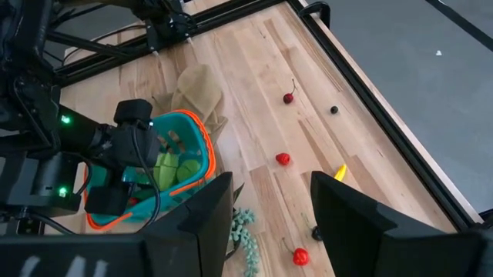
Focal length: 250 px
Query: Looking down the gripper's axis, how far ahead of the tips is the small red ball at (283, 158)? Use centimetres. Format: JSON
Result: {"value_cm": 33.9}
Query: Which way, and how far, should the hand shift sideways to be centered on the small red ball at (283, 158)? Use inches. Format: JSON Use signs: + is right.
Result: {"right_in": 2.0}
